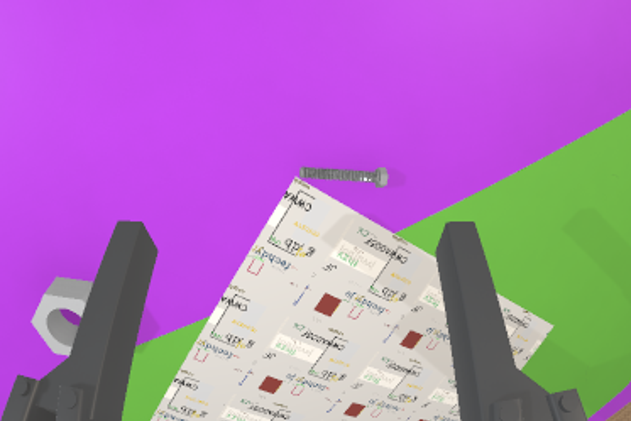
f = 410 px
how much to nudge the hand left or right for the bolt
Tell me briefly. It's 1.8 cm to the right.
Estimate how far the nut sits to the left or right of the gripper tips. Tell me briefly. It comes to 11.6 cm to the left.
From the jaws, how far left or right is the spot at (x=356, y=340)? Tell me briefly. About 2.4 cm to the right.
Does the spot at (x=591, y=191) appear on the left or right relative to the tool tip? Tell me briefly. Easy: right.
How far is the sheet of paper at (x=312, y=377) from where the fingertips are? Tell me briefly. approx 12.6 cm
